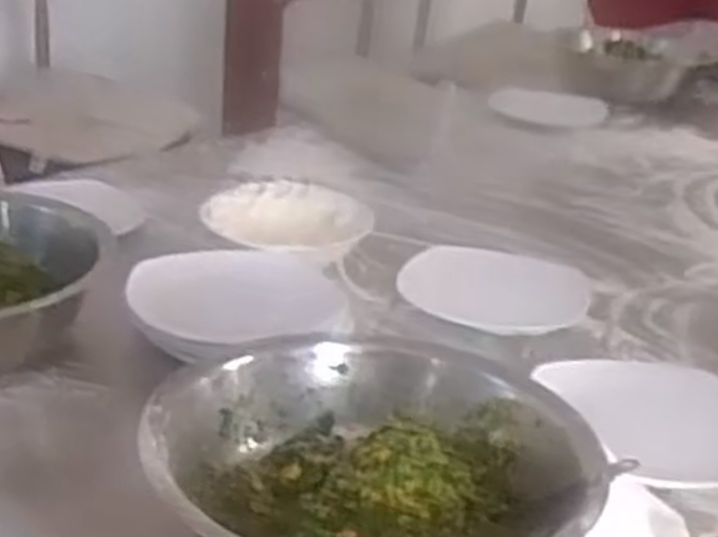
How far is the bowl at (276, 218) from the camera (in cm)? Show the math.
Opposite edges: (200, 213), (372, 213)
True size ≈ 18.2 cm
Size in pixels = 372 − 200 = 172 px
Focal length ≈ 1060 px
Distance = focal length × true size / size in pixels = 1060 × 18.2 / 172 = 112.2 cm
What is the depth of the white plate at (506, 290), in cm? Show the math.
Opposite edges: (396, 276), (588, 309)
True size ≈ 19.6 cm
Size in pixels = √((588 − 396)² + (309 − 276)²) = 195 px
Distance = focal length × true size / size in pixels = 1060 × 19.6 / 195 = 106.5 cm
